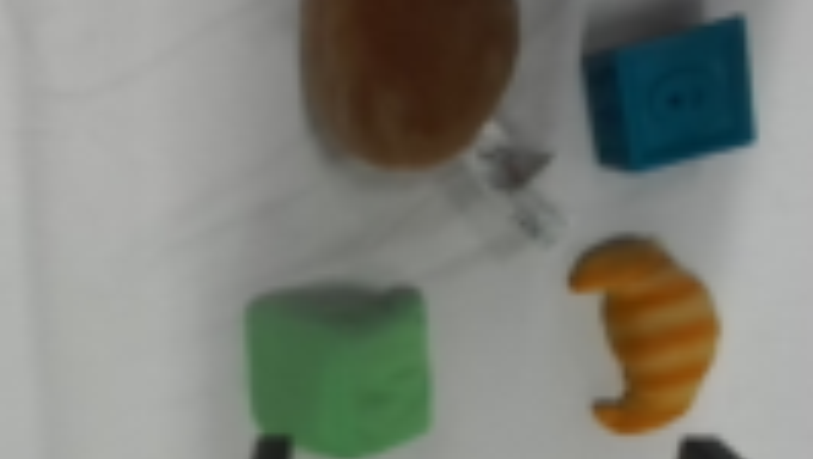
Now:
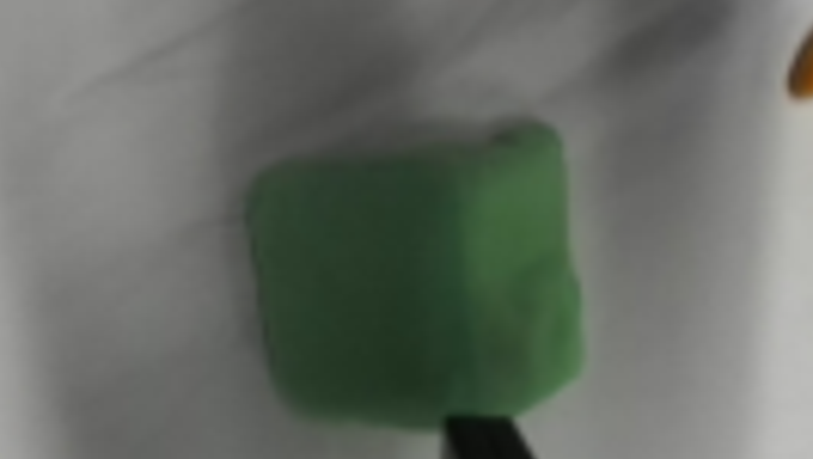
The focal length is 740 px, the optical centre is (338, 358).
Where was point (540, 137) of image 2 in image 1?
[412, 299]
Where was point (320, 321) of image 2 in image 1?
[277, 386]
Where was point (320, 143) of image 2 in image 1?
[292, 286]
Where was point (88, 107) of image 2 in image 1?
[167, 254]
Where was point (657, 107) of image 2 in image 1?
[488, 286]
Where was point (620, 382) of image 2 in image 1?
[455, 436]
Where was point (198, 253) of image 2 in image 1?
[218, 336]
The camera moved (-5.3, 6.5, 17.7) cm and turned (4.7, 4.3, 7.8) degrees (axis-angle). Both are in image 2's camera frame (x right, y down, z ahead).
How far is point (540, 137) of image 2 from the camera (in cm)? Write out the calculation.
Same point in image 1: (412, 299)
Lens distortion: small
Without the rotation = (412, 299) rotated by (-4.7, -4.3, -7.8) degrees = (352, 354)
Disparity in y = 354 − 137 = 217 px
Pixels from centre = 354 − 358 = -4 px
Depth = (focal length × move down − pixels from centre × move ahead) ÷ disparity = (740 × 6.5 − (-4) × 17.7) ÷ 217 = (4810 − (-70.8)) ÷ 217 = 4880.8 ÷ 217 = 22.5 cm
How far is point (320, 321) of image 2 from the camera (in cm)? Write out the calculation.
Same point in image 1: (277, 386)
Lens distortion: small
Without the rotation = (277, 386) rotated by (-4.7, -4.3, -7.8) degrees = (229, 459)
Disparity in y = 459 − 321 = 138 px
Pixels from centre = 459 − 358 = 101 px
Depth = (focal length × move down − pixels from centre × move ahead) ÷ disparity = (740 × 6.5 − 101 × 17.7) ÷ 138 = (4810 − 1787.7) ÷ 138 = 3022.3 ÷ 138 = 21.9 cm
